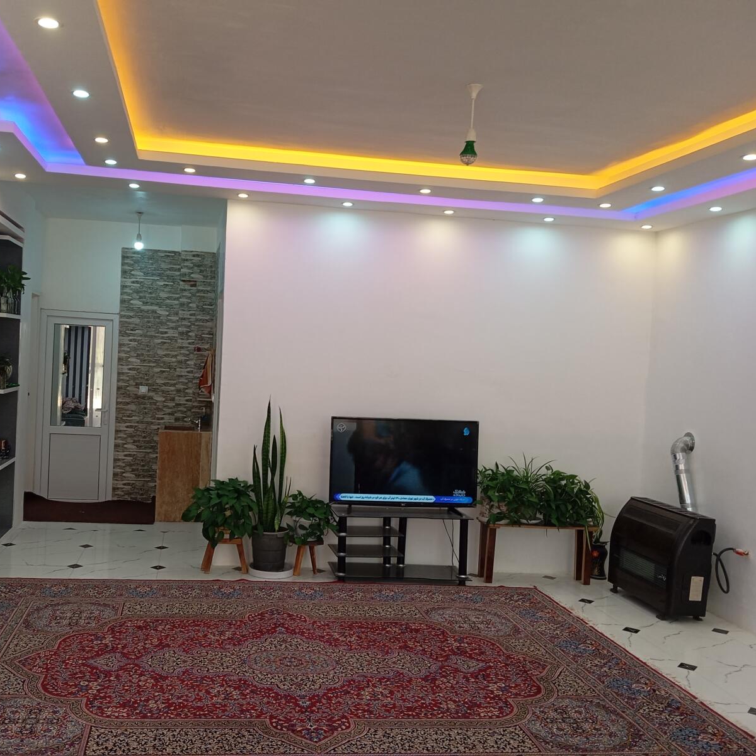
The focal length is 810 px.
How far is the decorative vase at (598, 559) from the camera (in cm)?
643.0
